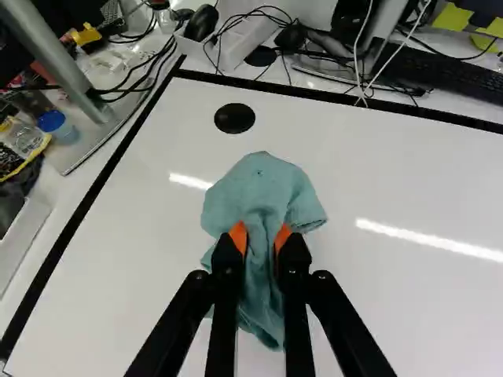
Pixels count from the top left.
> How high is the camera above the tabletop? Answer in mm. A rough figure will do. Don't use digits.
two hundred ninety-four millimetres
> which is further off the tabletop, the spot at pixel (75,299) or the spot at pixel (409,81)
the spot at pixel (409,81)
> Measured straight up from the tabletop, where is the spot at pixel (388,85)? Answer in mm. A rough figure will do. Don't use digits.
seventeen millimetres
